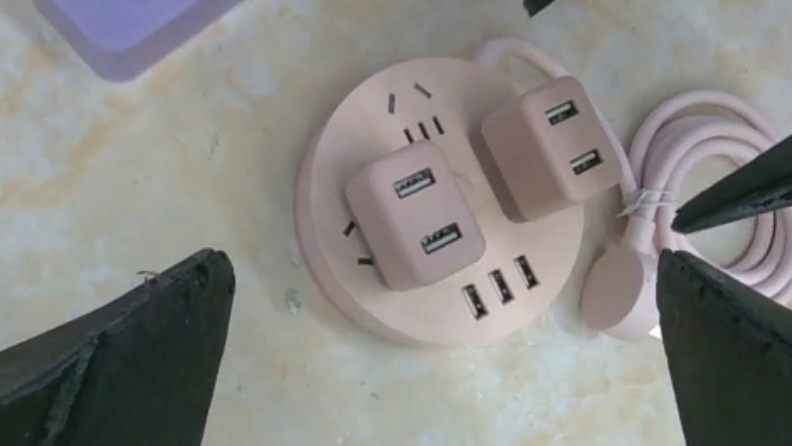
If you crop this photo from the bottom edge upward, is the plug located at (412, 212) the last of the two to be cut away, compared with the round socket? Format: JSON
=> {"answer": "no"}
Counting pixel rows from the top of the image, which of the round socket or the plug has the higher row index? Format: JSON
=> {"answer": "the plug"}
